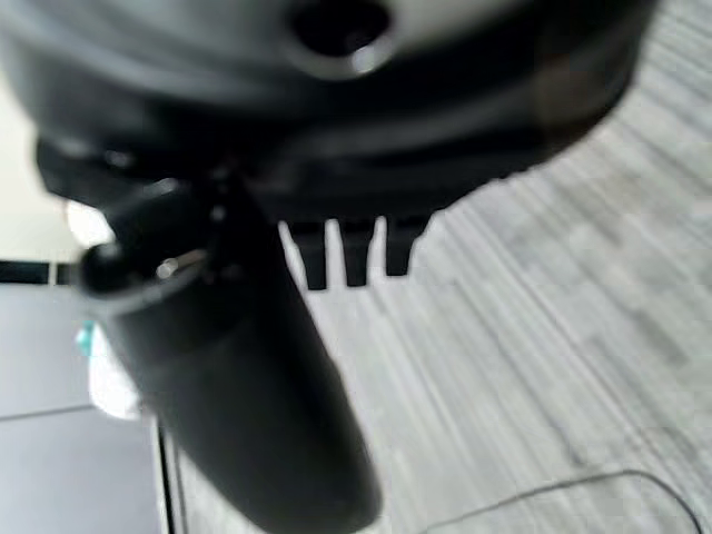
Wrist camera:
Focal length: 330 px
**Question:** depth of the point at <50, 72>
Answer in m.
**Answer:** 0.051 meters.

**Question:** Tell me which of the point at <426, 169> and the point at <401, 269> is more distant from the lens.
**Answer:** The point at <401, 269>.

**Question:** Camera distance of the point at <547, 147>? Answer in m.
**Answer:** 0.066 meters.

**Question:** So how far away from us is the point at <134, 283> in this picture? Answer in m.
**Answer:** 0.065 meters.

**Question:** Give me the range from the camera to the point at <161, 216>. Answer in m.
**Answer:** 0.064 meters.

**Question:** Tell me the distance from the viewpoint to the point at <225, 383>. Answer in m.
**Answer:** 0.062 meters.

